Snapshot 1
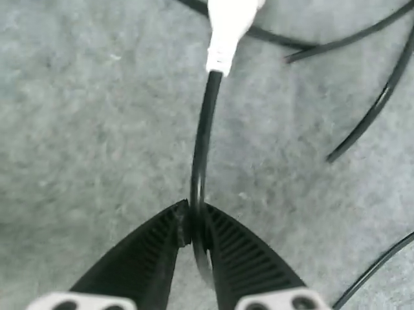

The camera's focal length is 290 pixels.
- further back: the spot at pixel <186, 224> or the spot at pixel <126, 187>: spot at pixel <126, 187>
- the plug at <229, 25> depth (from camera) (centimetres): 11.9
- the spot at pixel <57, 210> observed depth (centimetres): 15.5
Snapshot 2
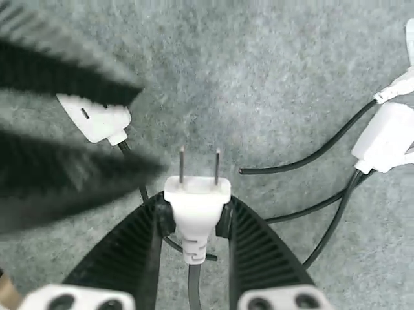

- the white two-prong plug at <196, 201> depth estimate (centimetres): 11.7
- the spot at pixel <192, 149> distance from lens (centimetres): 21.6
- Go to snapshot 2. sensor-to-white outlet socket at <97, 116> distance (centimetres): 18.0
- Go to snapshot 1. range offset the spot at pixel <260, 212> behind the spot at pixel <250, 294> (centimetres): 12.0
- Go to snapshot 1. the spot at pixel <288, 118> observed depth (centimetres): 17.3
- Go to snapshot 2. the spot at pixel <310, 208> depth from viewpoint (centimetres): 25.6
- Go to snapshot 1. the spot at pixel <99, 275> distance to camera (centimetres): 8.2
